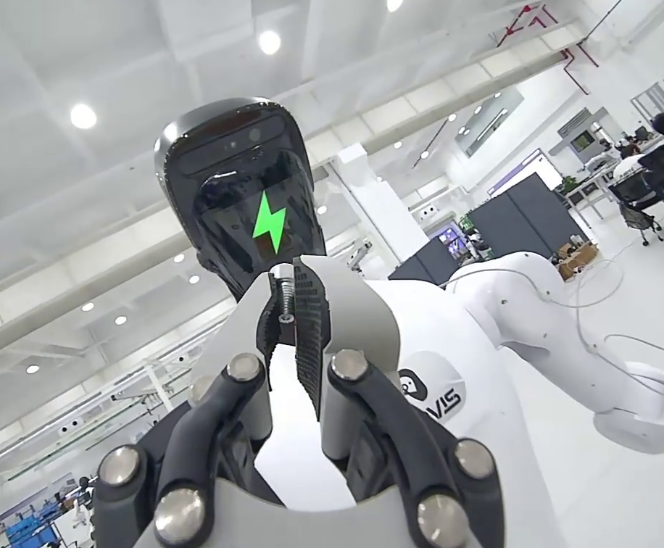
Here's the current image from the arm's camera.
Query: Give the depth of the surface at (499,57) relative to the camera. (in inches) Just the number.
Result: 248.1
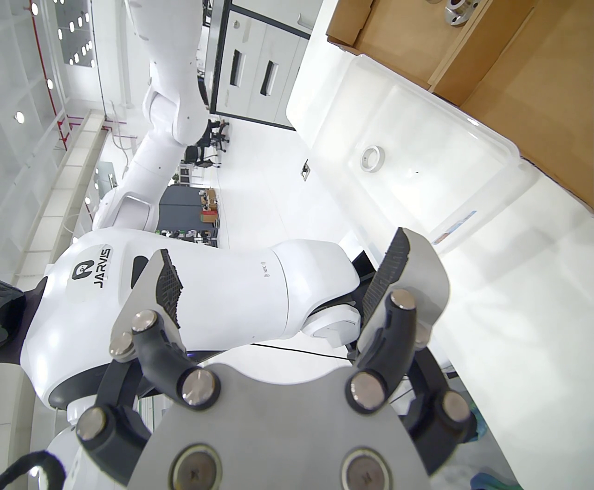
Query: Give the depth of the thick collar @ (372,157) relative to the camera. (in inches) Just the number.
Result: 16.9
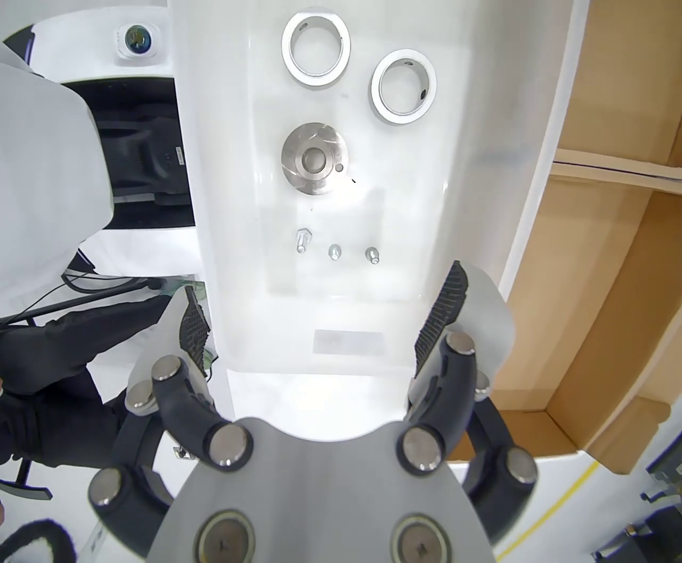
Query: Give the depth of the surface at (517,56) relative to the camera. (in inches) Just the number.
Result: 5.6
